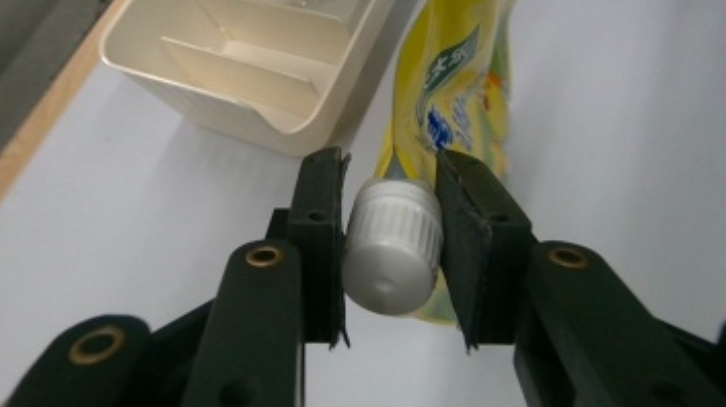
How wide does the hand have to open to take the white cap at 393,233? 1.9 centimeters
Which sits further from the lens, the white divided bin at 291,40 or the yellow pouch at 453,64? the white divided bin
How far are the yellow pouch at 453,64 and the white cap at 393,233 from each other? 8.6 centimeters
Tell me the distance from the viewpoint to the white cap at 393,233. 8.6 centimeters
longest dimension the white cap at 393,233 2.7 centimeters
